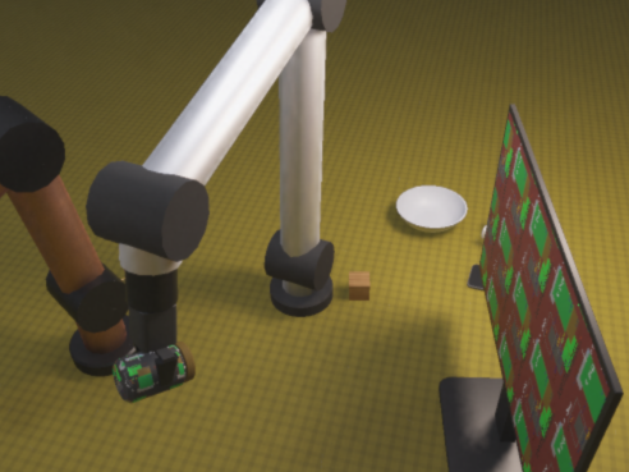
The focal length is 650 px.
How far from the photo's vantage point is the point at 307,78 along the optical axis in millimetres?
1082

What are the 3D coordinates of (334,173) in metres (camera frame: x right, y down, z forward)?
(0.052, -0.167, 1.751)

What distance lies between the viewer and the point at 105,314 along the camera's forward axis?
3.809 ft

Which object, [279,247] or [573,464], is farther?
[279,247]

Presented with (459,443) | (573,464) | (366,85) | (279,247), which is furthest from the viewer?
(366,85)

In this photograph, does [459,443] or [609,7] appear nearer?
[459,443]

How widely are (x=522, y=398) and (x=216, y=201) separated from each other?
97.2 cm

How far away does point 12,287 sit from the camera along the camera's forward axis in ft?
4.721

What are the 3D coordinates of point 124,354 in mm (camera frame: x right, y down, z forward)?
(-364, 227, 1233)

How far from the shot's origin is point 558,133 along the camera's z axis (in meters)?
1.872

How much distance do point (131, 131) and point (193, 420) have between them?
107.8cm

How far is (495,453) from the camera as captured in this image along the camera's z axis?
108.3 cm

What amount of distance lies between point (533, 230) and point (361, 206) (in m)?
0.768

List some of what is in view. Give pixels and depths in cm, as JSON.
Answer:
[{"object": "jar", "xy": [145, 376], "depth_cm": 86.9}, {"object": "monitor", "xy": [533, 354], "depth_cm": 87.8}, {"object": "bowl", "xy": [431, 209], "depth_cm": 161.1}, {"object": "cube", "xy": [358, 285], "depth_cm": 135.4}]

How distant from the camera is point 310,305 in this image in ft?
4.354

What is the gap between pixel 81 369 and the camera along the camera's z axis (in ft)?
4.052

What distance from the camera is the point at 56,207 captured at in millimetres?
1015

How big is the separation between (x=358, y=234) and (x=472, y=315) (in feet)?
1.130
